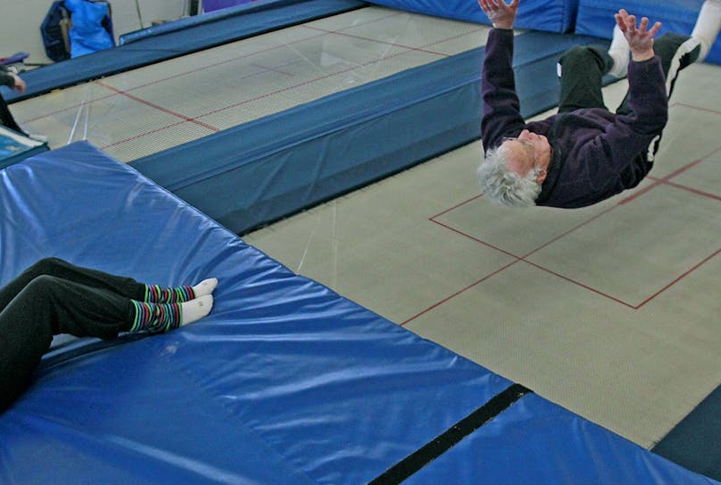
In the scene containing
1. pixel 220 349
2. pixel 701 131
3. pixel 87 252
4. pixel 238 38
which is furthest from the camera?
pixel 238 38

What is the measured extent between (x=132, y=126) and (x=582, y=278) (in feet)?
10.1

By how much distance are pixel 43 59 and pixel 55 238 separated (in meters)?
6.41

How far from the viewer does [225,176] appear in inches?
150

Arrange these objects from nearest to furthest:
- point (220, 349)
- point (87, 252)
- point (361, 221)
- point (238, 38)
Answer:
point (220, 349) → point (87, 252) → point (361, 221) → point (238, 38)

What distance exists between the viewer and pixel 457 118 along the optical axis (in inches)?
175

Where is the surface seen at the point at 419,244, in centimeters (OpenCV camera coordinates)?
(26, 1, 326)

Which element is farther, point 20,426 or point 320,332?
point 320,332

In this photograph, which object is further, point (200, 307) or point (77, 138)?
point (77, 138)

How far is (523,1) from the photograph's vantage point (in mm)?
5809

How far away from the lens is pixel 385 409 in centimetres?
191

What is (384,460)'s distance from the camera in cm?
175

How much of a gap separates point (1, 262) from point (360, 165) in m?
1.94

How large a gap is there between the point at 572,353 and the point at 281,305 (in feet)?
3.36

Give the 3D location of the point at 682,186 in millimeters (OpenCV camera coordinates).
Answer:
(1519, -252, 3609)

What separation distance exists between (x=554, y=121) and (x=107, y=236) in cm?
186

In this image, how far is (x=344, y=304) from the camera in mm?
2360

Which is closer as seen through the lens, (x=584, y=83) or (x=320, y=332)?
(x=320, y=332)

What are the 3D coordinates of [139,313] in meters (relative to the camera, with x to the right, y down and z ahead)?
(-0.69, 0.22, 2.16)

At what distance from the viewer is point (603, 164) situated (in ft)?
8.86

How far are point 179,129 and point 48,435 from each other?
9.93ft

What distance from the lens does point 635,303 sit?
278 centimetres

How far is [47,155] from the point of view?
3621mm
